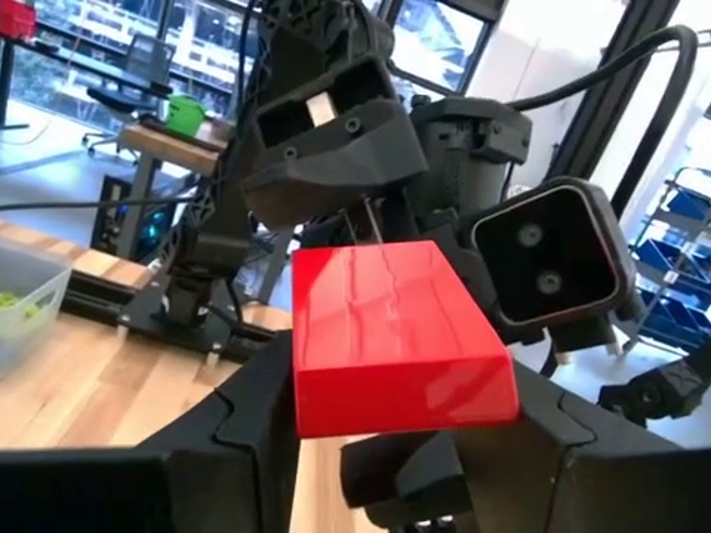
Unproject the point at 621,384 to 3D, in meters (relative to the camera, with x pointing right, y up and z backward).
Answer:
(0.360, -0.160, -0.661)

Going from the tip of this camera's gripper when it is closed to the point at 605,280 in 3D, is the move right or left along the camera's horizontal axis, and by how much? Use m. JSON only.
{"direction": "right", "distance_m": 0.081}

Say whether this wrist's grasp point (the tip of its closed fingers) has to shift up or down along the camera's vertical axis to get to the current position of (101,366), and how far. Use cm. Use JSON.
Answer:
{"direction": "down", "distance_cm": 8.2}

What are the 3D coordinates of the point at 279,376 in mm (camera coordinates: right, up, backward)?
(-13, -19, -80)

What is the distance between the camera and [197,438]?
5.9cm

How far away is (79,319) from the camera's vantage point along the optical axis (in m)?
0.53

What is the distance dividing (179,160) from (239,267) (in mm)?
1299

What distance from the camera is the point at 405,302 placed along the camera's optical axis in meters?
0.08

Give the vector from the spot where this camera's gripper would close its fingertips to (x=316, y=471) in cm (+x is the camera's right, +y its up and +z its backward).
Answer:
(-4.3, -17.6, -34.5)

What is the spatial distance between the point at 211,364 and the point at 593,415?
0.53 metres

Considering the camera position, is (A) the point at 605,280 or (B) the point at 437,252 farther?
(A) the point at 605,280

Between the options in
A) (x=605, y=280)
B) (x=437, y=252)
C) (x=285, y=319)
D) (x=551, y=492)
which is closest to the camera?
(x=551, y=492)

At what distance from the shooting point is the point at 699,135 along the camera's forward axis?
410.7cm

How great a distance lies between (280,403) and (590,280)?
0.14m

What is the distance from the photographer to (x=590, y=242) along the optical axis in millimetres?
171

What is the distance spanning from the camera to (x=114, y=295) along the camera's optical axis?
0.57 m

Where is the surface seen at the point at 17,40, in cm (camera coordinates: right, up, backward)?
(-253.7, 169.4, -346.3)

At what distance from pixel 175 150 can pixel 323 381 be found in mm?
1782

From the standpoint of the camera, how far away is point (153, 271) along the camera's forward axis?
0.69 meters

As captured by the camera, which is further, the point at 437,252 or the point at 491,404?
the point at 437,252

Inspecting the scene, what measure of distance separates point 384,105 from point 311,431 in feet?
0.41

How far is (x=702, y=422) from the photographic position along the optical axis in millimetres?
3374

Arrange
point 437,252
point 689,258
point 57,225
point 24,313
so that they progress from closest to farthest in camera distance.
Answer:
point 437,252
point 24,313
point 57,225
point 689,258

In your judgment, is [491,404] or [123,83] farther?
[123,83]

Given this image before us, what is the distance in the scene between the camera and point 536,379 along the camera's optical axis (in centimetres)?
8.1

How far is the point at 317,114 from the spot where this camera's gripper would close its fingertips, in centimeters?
11.5

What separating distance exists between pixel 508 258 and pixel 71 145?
4682 millimetres
